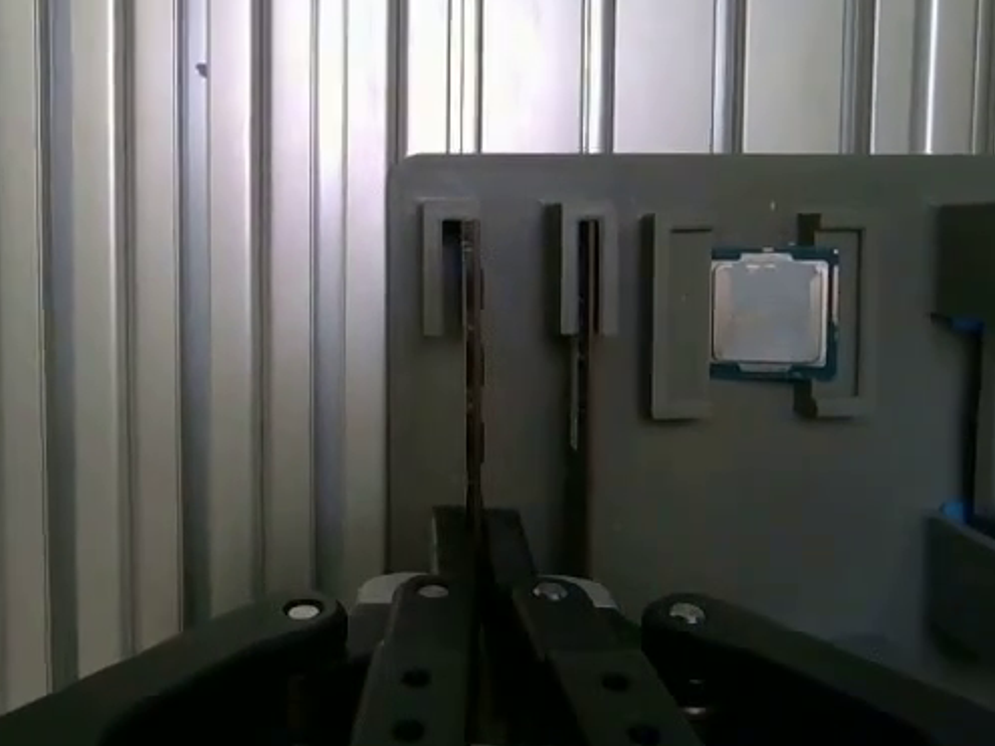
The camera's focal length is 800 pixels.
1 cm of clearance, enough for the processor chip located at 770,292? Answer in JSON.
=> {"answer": false}
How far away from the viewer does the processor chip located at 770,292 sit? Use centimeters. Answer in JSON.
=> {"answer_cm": 22.0}
